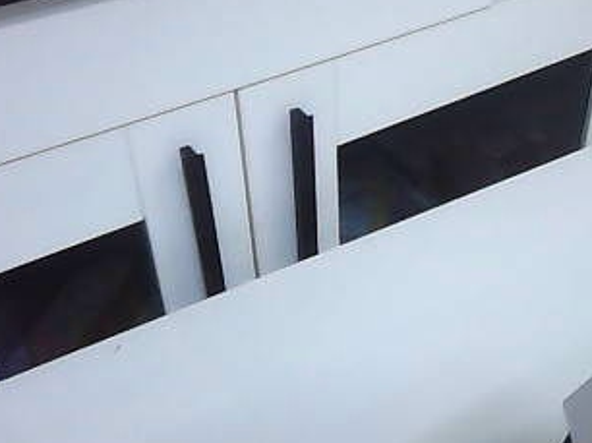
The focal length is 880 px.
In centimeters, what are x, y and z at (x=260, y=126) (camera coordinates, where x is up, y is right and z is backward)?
(5.8, -2.2, -54.1)

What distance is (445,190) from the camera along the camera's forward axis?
26.92 inches

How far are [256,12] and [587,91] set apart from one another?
1.127 feet

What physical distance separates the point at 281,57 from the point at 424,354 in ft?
0.64

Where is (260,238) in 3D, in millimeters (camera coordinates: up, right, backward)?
(-12, -24, -594)

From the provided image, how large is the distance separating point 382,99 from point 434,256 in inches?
4.37

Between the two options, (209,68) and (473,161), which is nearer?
(209,68)

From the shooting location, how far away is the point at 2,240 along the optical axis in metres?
0.48

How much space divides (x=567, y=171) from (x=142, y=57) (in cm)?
33.3

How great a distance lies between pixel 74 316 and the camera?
54.2cm

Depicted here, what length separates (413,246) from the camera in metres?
0.59

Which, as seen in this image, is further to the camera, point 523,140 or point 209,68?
point 523,140

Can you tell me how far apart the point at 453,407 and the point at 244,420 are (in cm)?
11.6

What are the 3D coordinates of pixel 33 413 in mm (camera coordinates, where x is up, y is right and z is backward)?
(-106, -143, -505)

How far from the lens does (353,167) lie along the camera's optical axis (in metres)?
0.61

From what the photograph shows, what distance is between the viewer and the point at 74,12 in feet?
1.45

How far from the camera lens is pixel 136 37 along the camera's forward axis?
0.46 meters

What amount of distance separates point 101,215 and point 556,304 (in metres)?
0.28

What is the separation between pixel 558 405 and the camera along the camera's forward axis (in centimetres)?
47.9

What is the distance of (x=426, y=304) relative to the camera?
546mm
